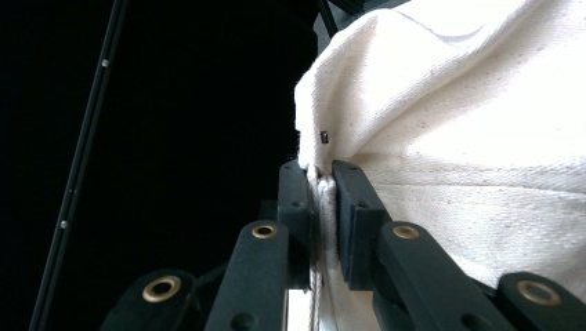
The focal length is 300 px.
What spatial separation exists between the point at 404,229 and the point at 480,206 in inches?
3.79

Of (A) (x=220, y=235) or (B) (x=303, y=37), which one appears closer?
(A) (x=220, y=235)

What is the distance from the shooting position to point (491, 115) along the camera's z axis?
0.140 m

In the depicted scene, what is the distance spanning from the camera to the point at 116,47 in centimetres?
95.0

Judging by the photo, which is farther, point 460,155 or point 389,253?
point 460,155

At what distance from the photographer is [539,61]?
0.123 metres

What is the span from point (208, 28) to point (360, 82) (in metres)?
1.149

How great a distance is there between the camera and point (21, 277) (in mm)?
856

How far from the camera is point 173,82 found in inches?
41.44

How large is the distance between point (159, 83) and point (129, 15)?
225 millimetres

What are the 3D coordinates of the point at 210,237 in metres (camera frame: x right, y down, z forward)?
(-0.314, 0.280, 1.154)

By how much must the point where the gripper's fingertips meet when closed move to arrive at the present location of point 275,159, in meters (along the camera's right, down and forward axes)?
(-0.081, -0.032, 1.185)

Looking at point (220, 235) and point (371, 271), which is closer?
point (371, 271)

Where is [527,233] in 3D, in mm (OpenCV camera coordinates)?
(103, 30, 131)

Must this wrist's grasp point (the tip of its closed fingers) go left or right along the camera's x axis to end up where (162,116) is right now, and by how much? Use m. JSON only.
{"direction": "left", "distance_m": 0.459}

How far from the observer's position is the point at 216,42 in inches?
44.63

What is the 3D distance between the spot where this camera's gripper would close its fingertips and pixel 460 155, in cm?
8.1

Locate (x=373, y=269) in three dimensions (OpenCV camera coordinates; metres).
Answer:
(0.021, 0.027, 0.076)

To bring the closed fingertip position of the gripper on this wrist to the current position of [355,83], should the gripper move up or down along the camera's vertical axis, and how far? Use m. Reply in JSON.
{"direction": "up", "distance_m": 0.041}

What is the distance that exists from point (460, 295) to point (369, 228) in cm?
2.7

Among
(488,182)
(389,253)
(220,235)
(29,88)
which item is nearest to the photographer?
(389,253)

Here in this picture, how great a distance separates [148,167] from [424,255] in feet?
3.576

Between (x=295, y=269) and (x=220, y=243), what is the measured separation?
1.166 meters

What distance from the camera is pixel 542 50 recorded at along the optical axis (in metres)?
0.120

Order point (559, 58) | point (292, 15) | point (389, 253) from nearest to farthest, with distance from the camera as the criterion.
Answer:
point (389, 253) < point (559, 58) < point (292, 15)

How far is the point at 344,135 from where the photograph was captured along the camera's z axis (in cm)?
13.4

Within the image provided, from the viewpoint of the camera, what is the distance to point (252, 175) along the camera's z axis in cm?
123.8
